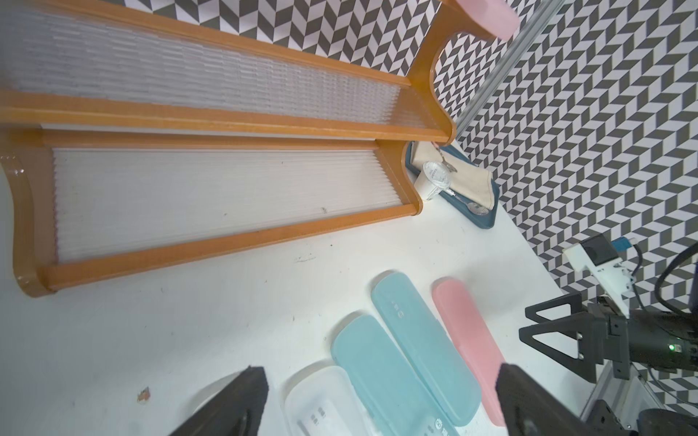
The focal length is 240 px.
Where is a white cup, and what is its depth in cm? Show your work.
Pixel: (432, 182)
Edges: (427, 161), (435, 195)
Apparent size = √((435 − 427)² + (195 − 161)²) = 35 px
True size ≈ 7.2 cm
Depth = focal length × true size / apparent size = 240 × 7.2 / 35 = 49.4 cm
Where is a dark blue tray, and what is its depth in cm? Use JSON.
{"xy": [483, 221], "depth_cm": 61.3}
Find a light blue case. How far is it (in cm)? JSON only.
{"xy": [415, 327], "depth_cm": 37.0}
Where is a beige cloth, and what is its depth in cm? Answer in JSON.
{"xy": [471, 182], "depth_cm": 66.0}
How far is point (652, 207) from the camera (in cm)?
53.8
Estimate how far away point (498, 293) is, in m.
0.517
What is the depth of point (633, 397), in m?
0.533
